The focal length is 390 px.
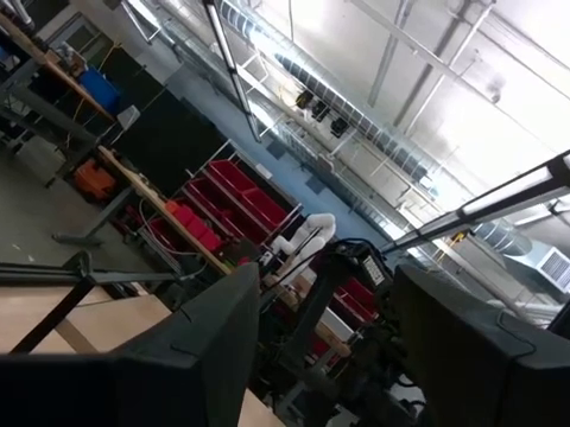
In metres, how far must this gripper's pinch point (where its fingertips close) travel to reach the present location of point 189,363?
0.06

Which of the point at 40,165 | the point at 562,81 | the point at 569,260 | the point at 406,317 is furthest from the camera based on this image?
the point at 40,165

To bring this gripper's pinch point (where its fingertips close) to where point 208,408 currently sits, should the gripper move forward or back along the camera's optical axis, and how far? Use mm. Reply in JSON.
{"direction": "back", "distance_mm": 46}

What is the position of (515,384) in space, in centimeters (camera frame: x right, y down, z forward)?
(3.5, 2.6, 5.6)

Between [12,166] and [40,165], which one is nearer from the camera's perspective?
[12,166]

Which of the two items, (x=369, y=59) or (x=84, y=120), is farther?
(x=84, y=120)

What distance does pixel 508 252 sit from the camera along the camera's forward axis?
312.9 cm

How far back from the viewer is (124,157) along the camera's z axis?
3.60 meters

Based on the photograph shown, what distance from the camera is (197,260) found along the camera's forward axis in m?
3.22

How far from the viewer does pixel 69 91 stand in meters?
3.56

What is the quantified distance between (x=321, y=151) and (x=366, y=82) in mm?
1231

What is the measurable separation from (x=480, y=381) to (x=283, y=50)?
12.938ft

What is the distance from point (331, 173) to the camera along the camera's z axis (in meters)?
4.56

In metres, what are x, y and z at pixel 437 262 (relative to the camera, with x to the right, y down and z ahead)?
(1.715, 0.553, 4.249)

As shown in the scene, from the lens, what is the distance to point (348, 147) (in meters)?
4.52

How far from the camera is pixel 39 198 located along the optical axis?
10.887ft

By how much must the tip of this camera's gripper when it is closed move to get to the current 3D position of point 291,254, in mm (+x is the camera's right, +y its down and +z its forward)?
(34, 262, 2542)

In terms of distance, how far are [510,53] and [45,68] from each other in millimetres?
3569

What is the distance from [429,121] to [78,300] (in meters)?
3.39

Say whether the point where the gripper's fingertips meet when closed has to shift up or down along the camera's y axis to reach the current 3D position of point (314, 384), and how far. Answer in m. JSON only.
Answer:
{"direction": "down", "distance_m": 0.214}

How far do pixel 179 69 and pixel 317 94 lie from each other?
6.239ft

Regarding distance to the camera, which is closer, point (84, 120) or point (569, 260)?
point (569, 260)

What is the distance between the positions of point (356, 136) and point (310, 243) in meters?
2.06

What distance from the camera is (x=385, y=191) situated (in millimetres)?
4393

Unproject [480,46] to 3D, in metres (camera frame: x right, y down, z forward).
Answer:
(1.233, -1.052, 2.376)

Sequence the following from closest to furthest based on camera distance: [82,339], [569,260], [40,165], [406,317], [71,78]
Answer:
[406,317] < [82,339] < [569,260] < [71,78] < [40,165]

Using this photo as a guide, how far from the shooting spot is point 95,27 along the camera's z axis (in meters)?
4.20
